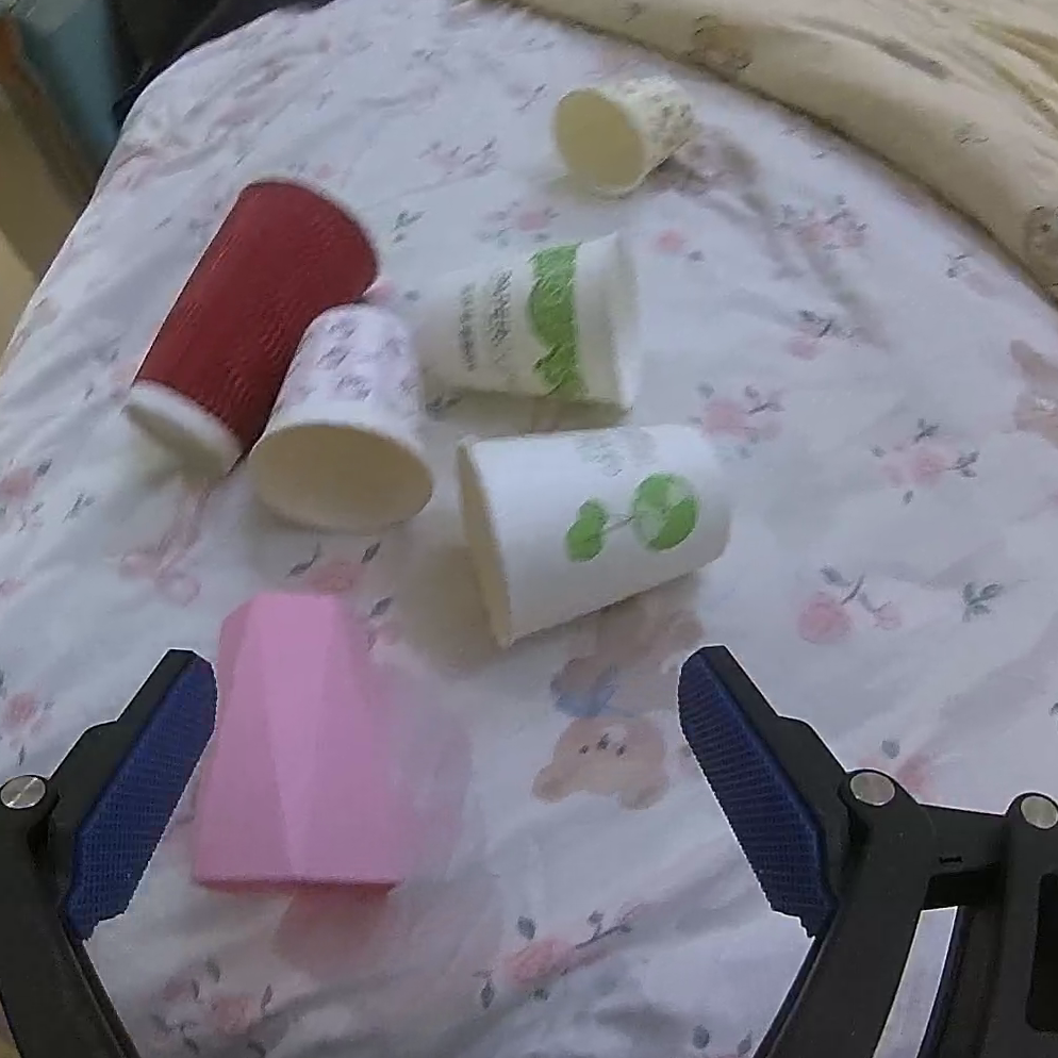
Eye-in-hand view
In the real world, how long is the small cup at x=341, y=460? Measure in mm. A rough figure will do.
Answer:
Around 90 millimeters.
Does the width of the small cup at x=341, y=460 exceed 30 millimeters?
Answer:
Yes.
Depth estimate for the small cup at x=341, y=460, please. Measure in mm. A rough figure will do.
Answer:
Around 237 millimeters.
